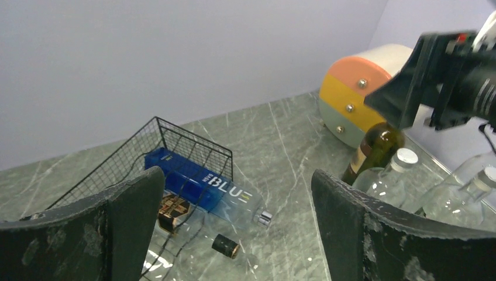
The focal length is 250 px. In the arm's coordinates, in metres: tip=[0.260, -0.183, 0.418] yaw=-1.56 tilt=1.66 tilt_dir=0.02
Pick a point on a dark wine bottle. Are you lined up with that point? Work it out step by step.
Dark wine bottle: pixel (377, 149)
Going straight down, the gripper lands: below the image
Offset right in the image: about 0.281 m
Offset up in the image: about 0.246 m
Image right, in the arm's axes = (cos(yaw), sin(yaw)) = (cos(-1.56), sin(-1.56)) = (0.011, -1.000)
Image up, in the arm's axes = (-sin(yaw), cos(yaw)) = (1.000, 0.011)
Move = offset right * image right + offset up * image up = 0.281 * (0.011, -1.000) + 0.246 * (1.000, 0.011) = (0.249, -0.278) m
Target = tip + move = (0.260, -0.183) + (0.249, -0.278) = (0.509, -0.461) m
Distance to move = sqrt(0.249^2 + (-0.278)^2) = 0.373 m
Lined up (within 0.02 m)? 0.373 >= 0.02, so no
